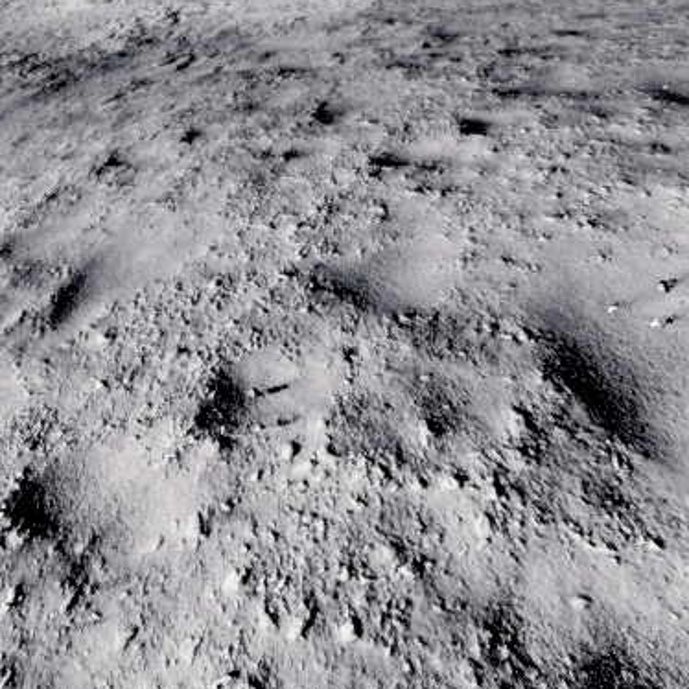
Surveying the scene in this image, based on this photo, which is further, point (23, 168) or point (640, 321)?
point (23, 168)

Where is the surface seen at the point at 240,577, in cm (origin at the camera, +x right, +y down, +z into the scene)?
(-42, 93, 252)

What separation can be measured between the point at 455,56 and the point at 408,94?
76.6 inches

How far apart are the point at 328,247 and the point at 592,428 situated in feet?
8.22

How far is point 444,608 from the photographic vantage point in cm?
220

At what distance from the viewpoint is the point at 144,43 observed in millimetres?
17786

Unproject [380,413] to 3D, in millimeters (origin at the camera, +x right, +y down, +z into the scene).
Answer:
(187, 336, 3014)

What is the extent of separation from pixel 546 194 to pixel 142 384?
316cm

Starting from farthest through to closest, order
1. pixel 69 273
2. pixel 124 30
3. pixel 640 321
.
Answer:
pixel 124 30, pixel 69 273, pixel 640 321

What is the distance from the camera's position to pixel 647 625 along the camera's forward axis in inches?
77.9

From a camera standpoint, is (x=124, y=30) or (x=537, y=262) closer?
(x=537, y=262)

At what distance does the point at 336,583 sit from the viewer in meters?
2.39

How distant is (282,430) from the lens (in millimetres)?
3107

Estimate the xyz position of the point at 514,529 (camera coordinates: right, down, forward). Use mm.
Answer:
(668, 711, 2352)

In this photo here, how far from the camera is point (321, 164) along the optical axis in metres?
6.02

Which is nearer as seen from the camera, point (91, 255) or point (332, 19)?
point (91, 255)

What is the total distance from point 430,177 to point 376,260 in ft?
4.56

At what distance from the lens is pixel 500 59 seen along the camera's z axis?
7910 mm

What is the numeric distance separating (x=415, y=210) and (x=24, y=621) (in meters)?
3.54

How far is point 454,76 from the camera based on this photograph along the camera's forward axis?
7.66 metres

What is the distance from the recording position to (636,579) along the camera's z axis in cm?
209

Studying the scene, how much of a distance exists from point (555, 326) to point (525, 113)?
143 inches

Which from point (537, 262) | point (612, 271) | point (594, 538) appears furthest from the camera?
point (537, 262)
